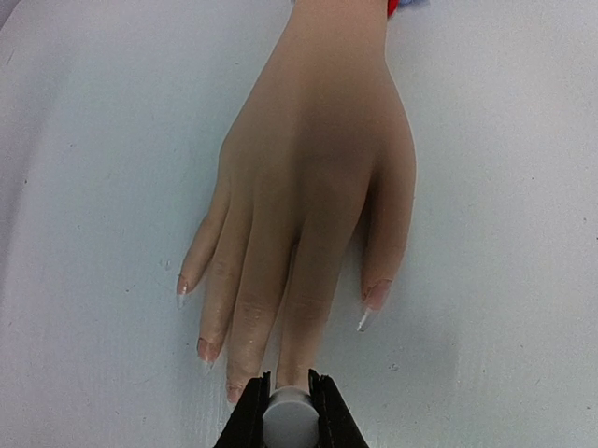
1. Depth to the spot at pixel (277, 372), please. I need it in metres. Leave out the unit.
0.120
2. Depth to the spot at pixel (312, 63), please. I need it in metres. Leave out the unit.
0.127
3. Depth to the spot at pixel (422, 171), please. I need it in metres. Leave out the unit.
0.143
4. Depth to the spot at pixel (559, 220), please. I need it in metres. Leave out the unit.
0.123
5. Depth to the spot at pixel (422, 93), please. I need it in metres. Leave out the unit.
0.151
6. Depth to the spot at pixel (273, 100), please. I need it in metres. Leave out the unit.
0.129
